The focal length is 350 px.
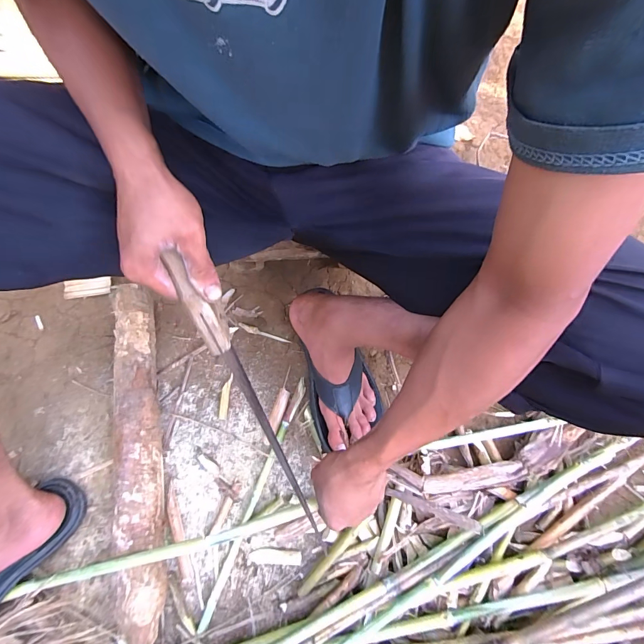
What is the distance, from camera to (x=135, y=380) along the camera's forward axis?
52.6 centimetres

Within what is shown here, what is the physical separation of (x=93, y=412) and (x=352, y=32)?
0.621 meters

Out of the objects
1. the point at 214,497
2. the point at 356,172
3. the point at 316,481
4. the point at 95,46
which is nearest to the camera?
the point at 95,46

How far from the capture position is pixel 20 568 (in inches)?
17.91

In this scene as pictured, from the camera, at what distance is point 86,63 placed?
271 mm

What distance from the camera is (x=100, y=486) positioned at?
1.756ft

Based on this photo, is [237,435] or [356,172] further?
[237,435]

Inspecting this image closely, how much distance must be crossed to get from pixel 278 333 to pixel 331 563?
0.350 meters

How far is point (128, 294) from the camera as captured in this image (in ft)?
1.889

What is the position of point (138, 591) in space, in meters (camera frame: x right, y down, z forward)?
(-0.230, 0.337, 0.445)

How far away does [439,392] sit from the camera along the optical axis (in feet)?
0.983

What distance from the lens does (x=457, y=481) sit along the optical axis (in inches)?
19.14

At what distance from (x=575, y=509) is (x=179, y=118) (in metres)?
0.713

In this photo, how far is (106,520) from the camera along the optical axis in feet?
1.704

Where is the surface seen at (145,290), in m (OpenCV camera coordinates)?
(-0.296, -0.054, 0.595)

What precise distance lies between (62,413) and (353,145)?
602 mm

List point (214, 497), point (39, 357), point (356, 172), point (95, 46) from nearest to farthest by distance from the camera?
point (95, 46) → point (356, 172) → point (214, 497) → point (39, 357)

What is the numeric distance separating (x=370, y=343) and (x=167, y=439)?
1.156 ft

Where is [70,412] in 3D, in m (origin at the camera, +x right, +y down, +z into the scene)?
(-0.403, 0.145, 0.569)

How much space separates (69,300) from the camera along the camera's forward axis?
2.097 ft

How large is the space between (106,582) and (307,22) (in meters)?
0.675

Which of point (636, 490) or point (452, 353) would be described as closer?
point (452, 353)

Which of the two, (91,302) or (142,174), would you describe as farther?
(91,302)
